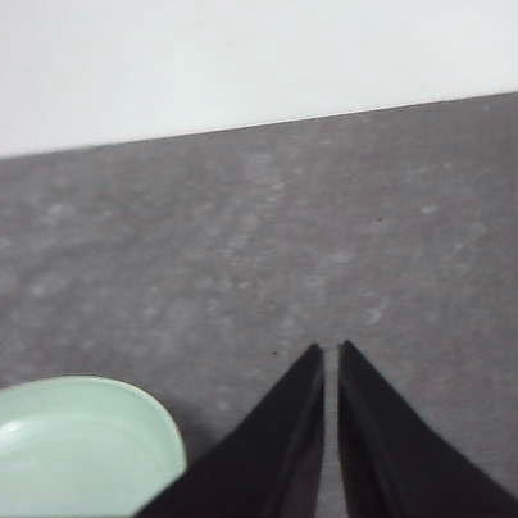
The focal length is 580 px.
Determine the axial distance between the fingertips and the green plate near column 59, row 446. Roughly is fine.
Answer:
6 in
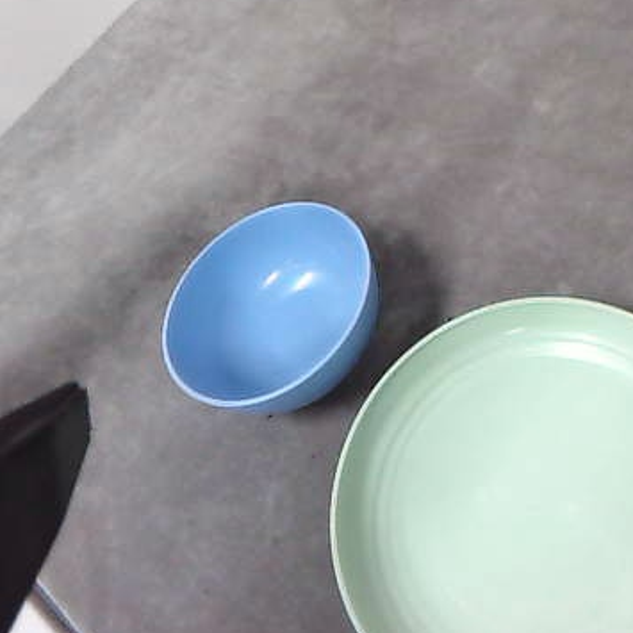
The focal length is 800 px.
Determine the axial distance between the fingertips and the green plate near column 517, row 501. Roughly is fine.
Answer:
8 in
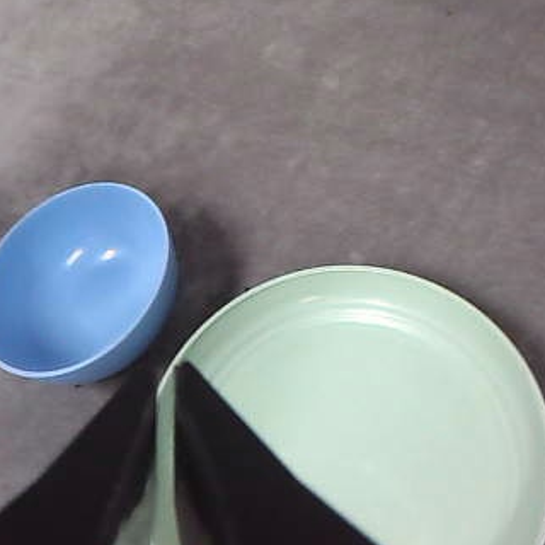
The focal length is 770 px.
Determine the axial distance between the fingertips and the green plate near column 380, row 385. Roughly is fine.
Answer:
9 in
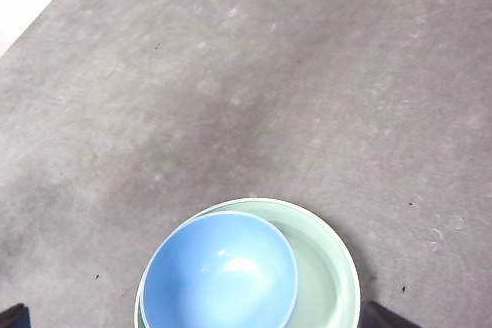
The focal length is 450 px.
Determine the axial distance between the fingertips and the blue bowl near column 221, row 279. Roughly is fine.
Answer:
11 in
